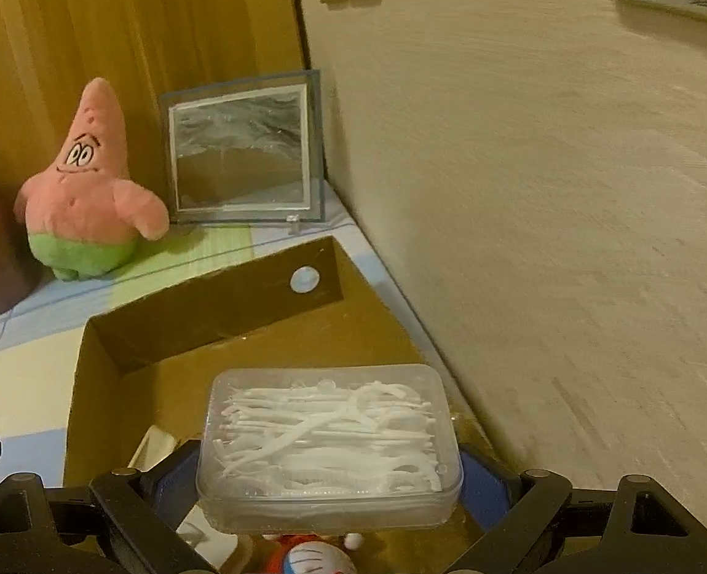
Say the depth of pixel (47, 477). 27.6 centimeters
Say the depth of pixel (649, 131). 10.9 centimeters
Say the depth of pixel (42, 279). 53.7 centimeters
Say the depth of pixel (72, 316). 45.0 centimeters
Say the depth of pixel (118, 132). 48.8 centimeters
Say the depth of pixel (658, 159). 10.9 centimeters
